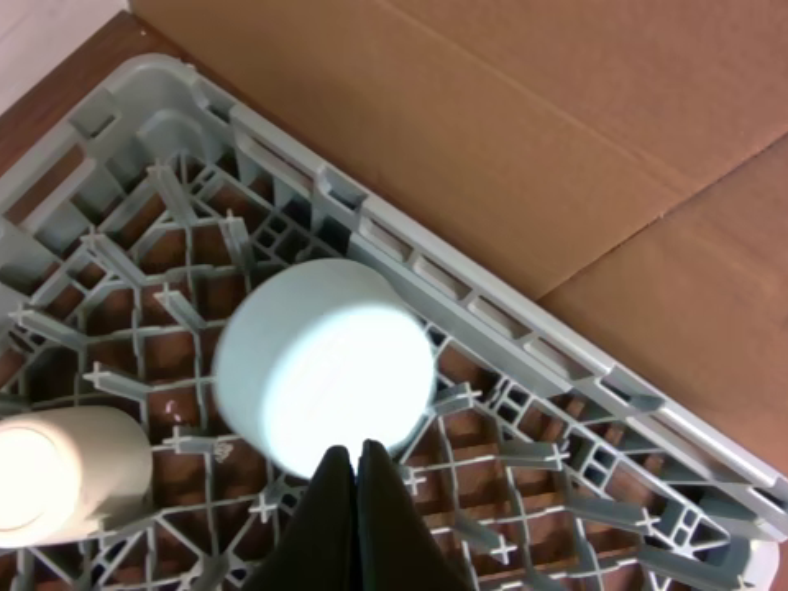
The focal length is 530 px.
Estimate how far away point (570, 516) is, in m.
0.34
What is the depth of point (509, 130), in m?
0.27
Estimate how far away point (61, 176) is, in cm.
33.1
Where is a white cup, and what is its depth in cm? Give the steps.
Pixel: (56, 467)
Edges: (43, 411), (59, 543)
Size in pixels = sqrt((59 - 43)^2 + (543 - 411)^2) = 133 px
Actual size: about 6.1 cm
Distance = focal length * actual size / size in pixels = 530 * 6.1 / 133 = 24.3 cm
